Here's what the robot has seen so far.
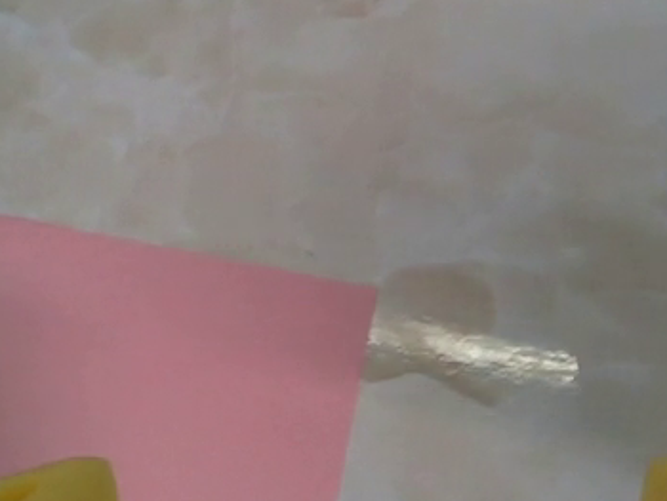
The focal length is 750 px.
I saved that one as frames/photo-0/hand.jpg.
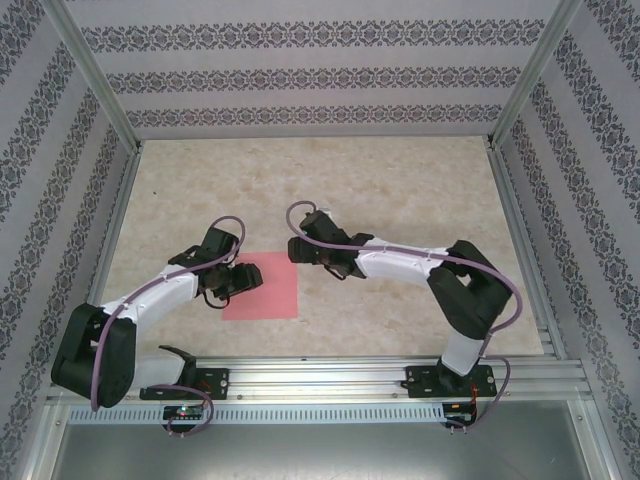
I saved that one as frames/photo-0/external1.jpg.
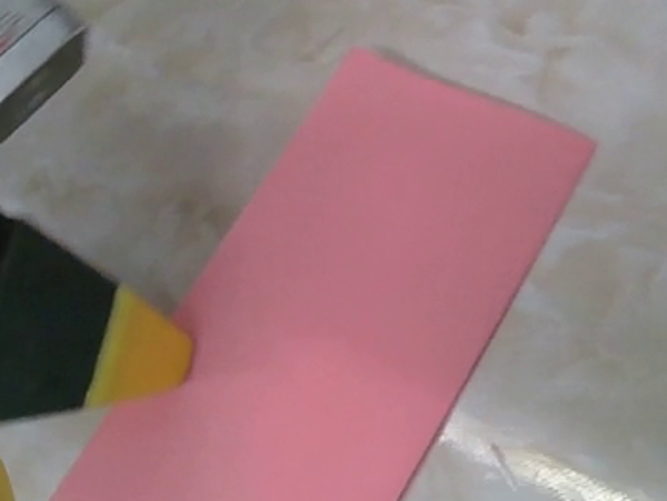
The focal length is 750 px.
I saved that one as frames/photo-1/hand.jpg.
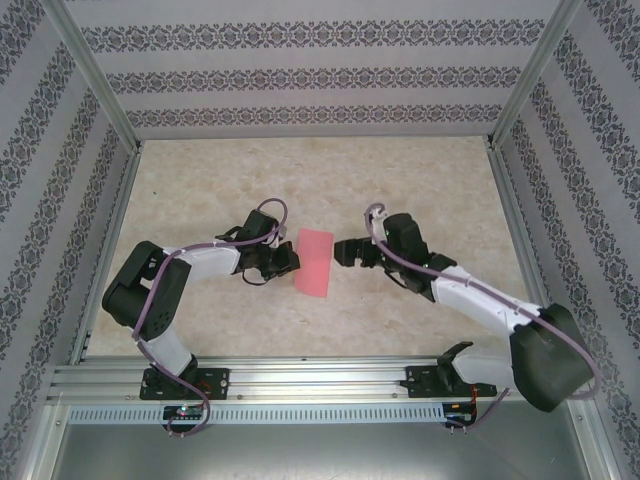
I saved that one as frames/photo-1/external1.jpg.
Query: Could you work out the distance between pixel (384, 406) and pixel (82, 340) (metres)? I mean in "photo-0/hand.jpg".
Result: ~0.080 metres
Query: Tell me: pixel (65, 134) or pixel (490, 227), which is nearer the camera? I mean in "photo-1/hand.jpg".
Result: pixel (490, 227)
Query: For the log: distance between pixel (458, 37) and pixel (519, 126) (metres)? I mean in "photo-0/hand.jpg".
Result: ~0.026 metres
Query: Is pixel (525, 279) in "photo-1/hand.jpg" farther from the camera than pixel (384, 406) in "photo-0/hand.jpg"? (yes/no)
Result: yes
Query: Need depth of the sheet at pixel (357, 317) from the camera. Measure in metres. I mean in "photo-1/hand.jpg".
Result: ~0.247 metres
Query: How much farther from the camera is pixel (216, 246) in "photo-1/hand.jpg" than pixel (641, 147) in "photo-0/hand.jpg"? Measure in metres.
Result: 0.136 metres
